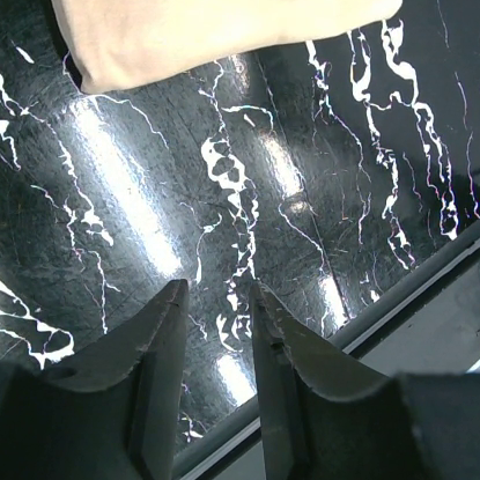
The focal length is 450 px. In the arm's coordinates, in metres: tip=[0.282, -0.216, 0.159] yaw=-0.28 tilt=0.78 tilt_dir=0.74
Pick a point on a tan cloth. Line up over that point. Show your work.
Tan cloth: at (144, 16)
Going straight down, the gripper lands at: (109, 216)
Offset right in the picture ≈ 0.016 m
Offset up in the picture ≈ 0.111 m
Picture right, in the arm's axes = (cos(yaw), sin(yaw)) = (cos(-0.28), sin(-0.28)) = (0.961, -0.276)
Picture up, in the arm's axes = (-sin(yaw), cos(yaw)) = (0.276, 0.961)
Move = offset right × picture right + offset up × picture up = 0.016 × (0.961, -0.276) + 0.111 × (0.276, 0.961) = (0.046, 0.102) m
Goal = tip + move = (0.282, -0.216) + (0.046, 0.102) = (0.328, -0.114) m
Distance to move = √(0.046² + 0.102²) = 0.112 m
Lined up before moving (within 0.02 m)? 0.112 ≥ 0.02, so no
